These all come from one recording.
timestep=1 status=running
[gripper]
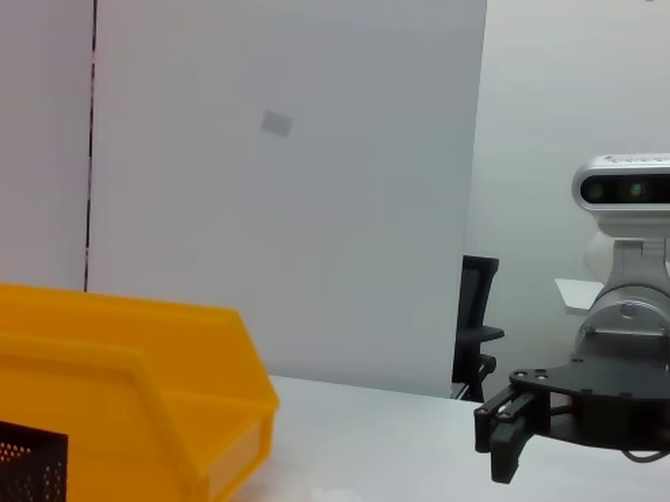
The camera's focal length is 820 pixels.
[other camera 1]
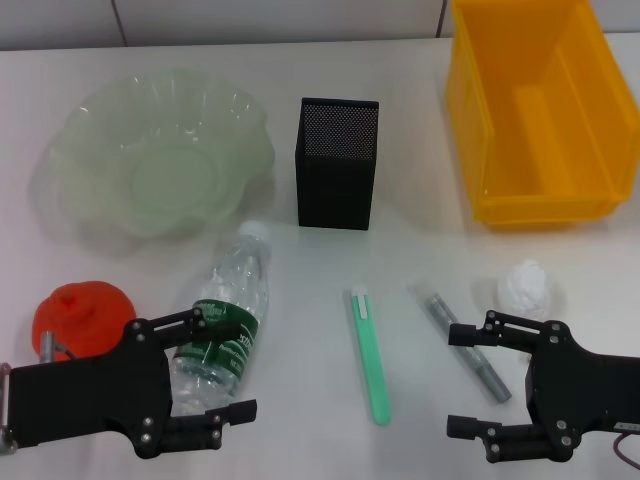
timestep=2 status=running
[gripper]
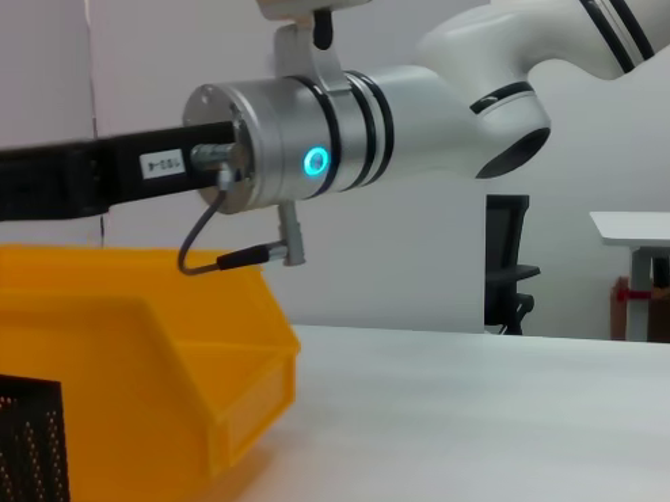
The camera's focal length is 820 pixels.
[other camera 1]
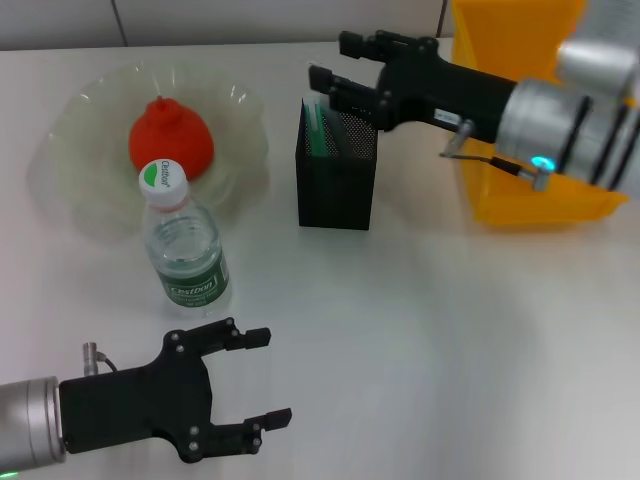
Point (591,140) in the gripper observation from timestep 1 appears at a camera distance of 270.9 cm.
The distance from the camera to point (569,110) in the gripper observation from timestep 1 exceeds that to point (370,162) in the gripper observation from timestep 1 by 186.9 cm.
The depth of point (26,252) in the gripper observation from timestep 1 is 79.7 cm.
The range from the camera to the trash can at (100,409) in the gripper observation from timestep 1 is 44.2 cm.
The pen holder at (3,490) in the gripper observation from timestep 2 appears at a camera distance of 28.2 cm.
